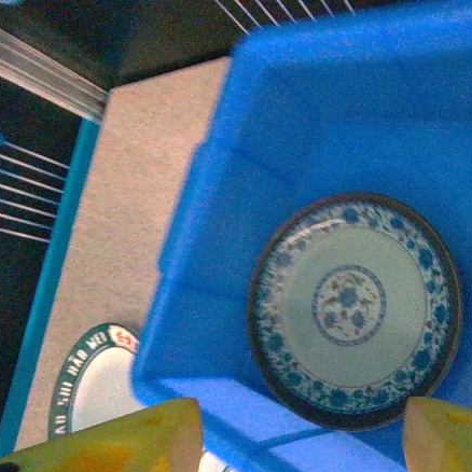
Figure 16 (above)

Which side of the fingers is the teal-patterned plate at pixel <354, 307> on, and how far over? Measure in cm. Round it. Right 4cm.
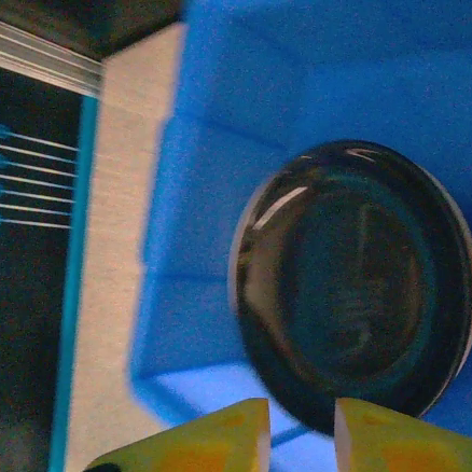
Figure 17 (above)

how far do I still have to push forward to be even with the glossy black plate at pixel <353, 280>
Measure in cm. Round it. 12cm.
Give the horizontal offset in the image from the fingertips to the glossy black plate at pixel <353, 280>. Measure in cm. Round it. Right 3cm.
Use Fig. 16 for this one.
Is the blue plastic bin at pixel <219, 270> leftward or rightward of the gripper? Left.
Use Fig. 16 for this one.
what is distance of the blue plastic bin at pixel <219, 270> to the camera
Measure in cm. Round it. 29cm.
